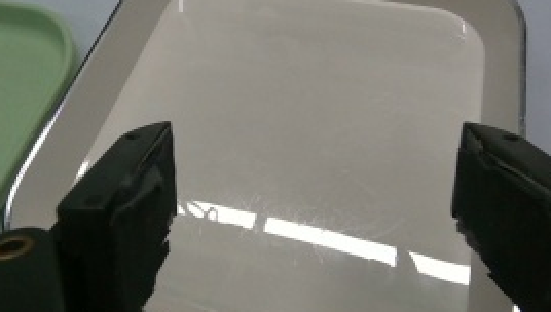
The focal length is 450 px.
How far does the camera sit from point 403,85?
0.557ft

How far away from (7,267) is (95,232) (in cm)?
1.2

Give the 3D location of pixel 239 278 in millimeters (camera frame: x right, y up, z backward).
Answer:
(-11, -38, -143)

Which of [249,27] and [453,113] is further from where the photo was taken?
[249,27]

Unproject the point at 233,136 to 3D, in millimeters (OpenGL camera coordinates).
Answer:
(-16, 7, -165)

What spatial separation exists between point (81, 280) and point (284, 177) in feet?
0.309

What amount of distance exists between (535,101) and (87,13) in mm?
192

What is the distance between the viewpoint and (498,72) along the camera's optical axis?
6.43 inches

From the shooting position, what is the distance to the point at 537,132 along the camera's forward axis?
15.8 centimetres

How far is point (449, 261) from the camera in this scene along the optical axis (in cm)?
14.0

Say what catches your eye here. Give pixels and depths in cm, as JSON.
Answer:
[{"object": "steel tray", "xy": [305, 148], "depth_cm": 16.1}]

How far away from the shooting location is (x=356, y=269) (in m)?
0.141

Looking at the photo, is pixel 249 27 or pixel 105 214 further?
pixel 249 27

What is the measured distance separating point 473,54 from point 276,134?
0.277ft

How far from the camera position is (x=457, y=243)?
14.2 cm

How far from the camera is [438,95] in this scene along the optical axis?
16.7 centimetres

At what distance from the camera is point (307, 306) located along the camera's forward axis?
138 mm

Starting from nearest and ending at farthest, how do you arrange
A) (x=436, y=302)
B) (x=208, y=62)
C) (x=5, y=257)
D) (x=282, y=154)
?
(x=5, y=257) → (x=436, y=302) → (x=282, y=154) → (x=208, y=62)
